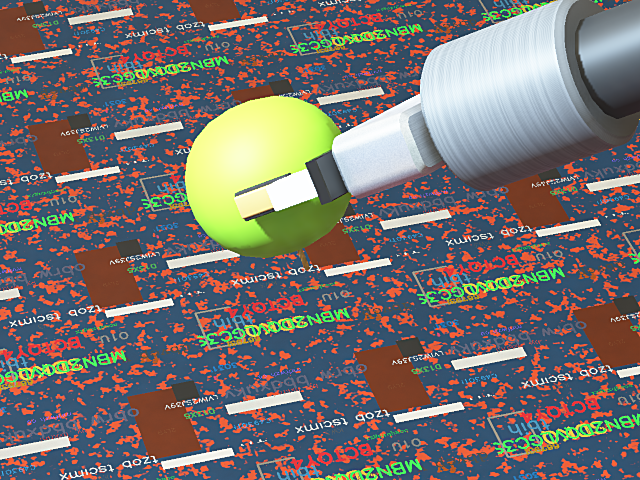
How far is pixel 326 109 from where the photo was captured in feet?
9.990

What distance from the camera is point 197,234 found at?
287.3cm

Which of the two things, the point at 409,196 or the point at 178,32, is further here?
the point at 178,32

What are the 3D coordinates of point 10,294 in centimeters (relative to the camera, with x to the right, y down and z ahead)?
(-31.0, 5.5, 279.7)

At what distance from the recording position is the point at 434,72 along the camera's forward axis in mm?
1178

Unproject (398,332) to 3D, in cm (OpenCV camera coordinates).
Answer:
(7.7, 9.1, 275.4)

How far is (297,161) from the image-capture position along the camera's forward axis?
1.224 m

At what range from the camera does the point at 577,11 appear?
3.805 feet

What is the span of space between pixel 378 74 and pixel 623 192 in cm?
33.1

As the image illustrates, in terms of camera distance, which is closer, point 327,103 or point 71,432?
point 71,432

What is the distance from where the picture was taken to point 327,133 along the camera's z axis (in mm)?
1239

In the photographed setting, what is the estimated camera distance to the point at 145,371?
2707mm

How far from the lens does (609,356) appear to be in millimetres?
2728

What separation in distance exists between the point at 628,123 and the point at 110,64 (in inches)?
77.93

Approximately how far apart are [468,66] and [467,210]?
1743 mm

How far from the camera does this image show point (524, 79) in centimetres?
114.8

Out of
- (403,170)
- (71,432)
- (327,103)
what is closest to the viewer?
(403,170)

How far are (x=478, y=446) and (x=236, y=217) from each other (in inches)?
56.07

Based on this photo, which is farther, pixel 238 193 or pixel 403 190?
pixel 403 190

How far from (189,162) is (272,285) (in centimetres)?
156.4

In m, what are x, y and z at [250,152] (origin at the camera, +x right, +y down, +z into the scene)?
(-0.030, -0.038, 1.224)

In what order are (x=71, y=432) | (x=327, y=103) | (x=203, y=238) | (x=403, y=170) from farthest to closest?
(x=327, y=103), (x=203, y=238), (x=71, y=432), (x=403, y=170)

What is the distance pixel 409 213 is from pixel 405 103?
5.505 feet
